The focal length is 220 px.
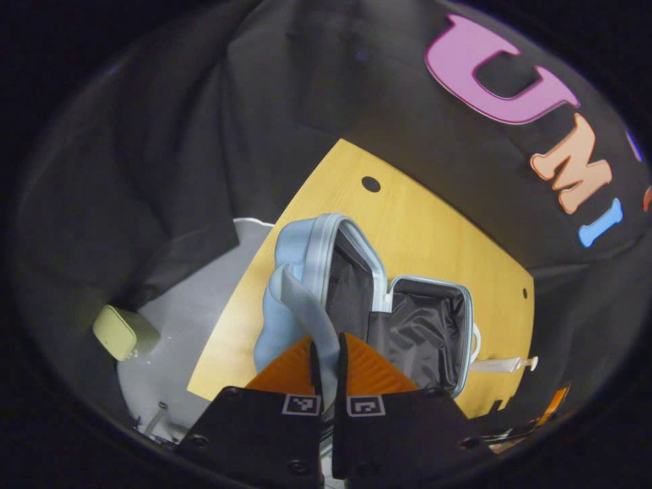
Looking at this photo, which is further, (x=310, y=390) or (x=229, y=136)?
(x=229, y=136)

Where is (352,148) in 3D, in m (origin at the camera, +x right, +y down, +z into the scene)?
(0.077, -0.327, 0.589)

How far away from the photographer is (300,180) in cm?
79.8

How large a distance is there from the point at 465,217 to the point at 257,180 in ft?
2.633

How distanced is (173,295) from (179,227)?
0.417 meters

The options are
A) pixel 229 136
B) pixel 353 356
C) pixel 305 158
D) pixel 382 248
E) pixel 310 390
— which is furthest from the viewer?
pixel 305 158

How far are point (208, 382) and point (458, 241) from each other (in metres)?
0.722

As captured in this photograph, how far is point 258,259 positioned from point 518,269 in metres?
1.025

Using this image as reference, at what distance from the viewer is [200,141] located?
0.485 meters

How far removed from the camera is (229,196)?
2.741ft

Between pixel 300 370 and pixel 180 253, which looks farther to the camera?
pixel 180 253

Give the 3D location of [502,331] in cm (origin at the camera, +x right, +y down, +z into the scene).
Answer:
(58.9, 32.8, 49.4)

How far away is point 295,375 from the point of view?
8.7 centimetres

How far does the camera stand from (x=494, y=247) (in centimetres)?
65.2

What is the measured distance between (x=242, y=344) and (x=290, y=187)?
709 millimetres

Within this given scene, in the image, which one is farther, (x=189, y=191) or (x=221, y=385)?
(x=189, y=191)

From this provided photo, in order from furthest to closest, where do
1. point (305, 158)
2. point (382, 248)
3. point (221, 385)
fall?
point (305, 158) > point (382, 248) > point (221, 385)

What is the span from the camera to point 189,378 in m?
0.672

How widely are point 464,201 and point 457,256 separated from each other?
0.209 m

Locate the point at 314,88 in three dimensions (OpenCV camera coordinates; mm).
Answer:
(-36, -449, 416)

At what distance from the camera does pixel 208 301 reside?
34.61 inches

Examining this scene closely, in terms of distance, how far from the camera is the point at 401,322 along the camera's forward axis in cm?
34.0

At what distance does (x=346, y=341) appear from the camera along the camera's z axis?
12.2cm
